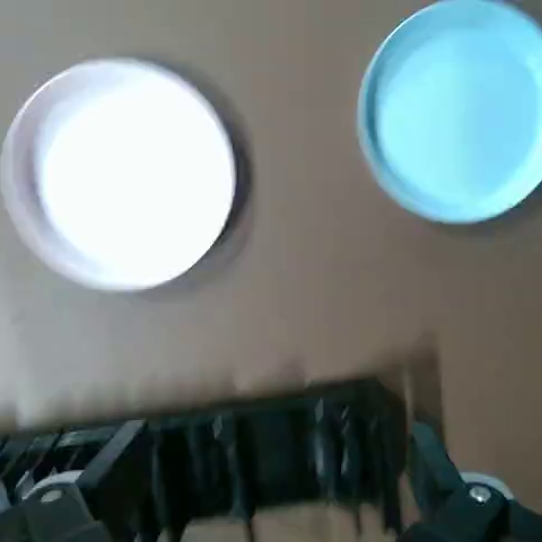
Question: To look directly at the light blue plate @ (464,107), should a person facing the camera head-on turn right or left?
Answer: left

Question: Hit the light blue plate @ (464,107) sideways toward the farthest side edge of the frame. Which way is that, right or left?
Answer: left

